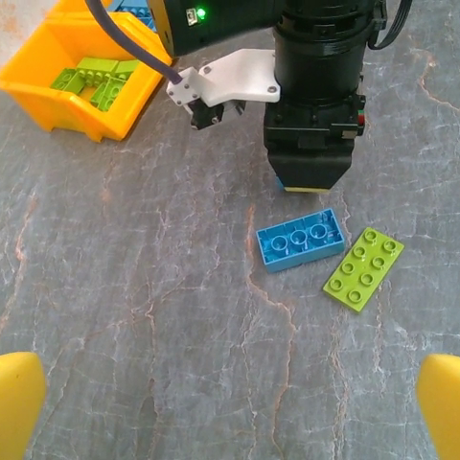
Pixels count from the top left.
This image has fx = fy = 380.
Prompt: If the gripper must move toward the lime lego near (363, 269), should it shift left or right in the camera image?
Response: Right.

Prompt: To approach the lime lego near (363, 269), should a gripper at the image's centre head left or right in the picture?
Response: Right.

Prompt: If one arm comes in from the left edge of the photo and another from the right, which arm is nearer to the long blue lego near (302, 239), left or right?
Response: Right.

